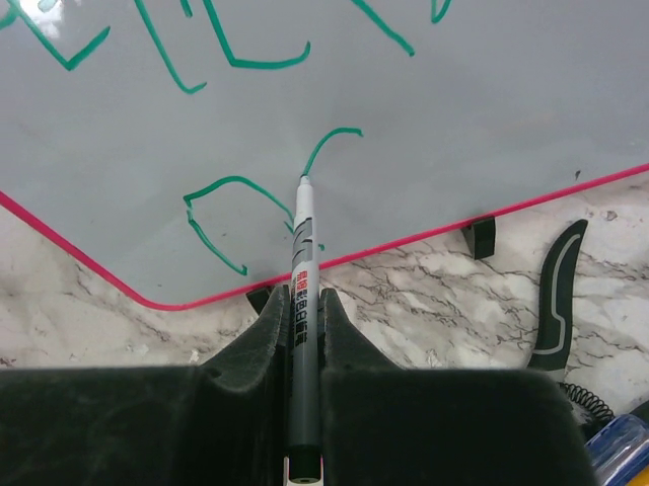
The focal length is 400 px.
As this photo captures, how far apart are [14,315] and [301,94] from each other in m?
0.30

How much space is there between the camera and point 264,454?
0.07m

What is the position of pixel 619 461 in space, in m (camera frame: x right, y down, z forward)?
(0.145, 0.108, 0.196)

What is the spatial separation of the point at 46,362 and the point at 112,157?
0.700ft

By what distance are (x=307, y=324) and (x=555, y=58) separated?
15.1 centimetres

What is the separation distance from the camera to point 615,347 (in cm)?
23.2

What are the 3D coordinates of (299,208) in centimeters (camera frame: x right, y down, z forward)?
(-1.2, -1.7, 17.4)

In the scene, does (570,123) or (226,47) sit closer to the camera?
(226,47)

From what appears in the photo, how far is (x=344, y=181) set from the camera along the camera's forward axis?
200mm

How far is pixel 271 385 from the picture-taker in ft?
0.26

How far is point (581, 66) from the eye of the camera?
170 mm

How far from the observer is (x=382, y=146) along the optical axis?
0.611ft

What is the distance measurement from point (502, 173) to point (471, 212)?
31 mm

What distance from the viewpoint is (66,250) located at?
0.668 feet

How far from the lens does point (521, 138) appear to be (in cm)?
19.7

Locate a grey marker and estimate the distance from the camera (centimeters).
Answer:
(301, 305), 13.1 centimeters

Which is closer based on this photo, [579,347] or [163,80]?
[163,80]

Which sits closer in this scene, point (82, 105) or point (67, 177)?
point (82, 105)
